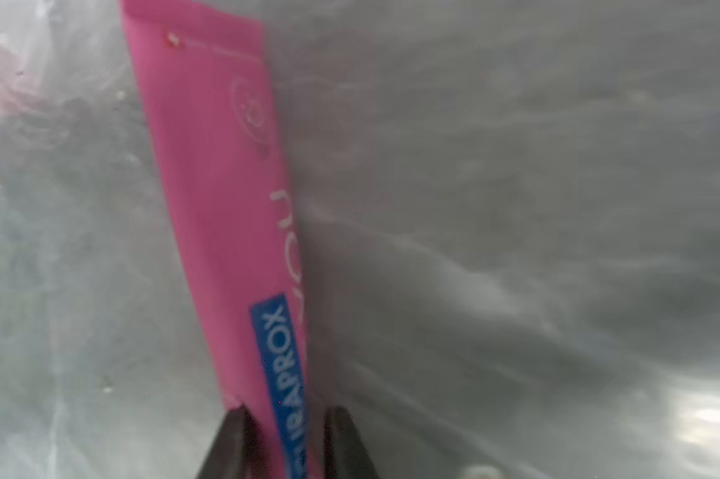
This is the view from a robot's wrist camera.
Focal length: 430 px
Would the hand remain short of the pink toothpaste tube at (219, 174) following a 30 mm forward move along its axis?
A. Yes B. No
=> B. No
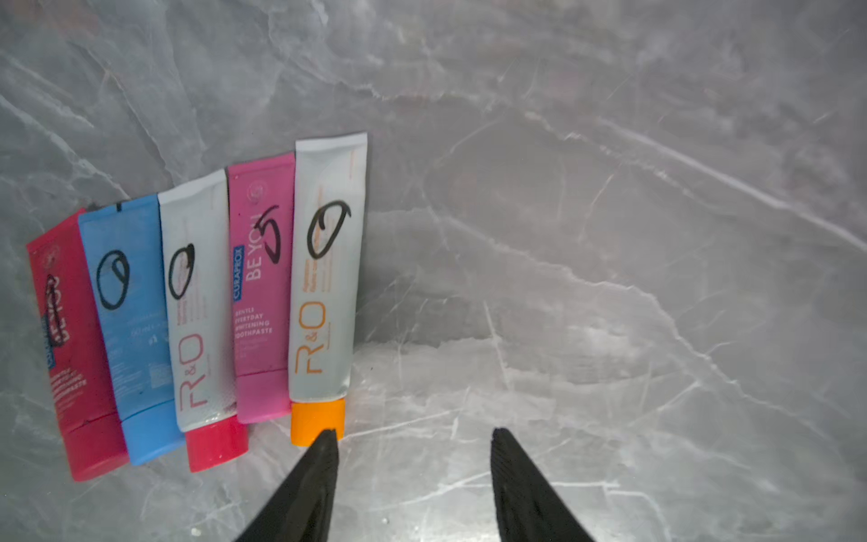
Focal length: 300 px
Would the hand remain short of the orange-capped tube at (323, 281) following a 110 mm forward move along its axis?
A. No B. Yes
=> A. No
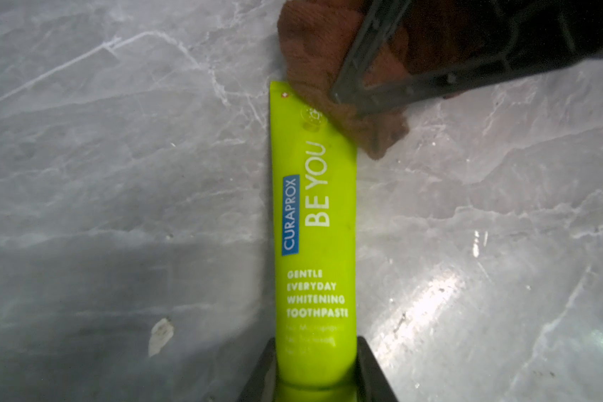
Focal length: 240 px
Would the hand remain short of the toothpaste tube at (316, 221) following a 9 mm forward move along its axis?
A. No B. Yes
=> B. Yes
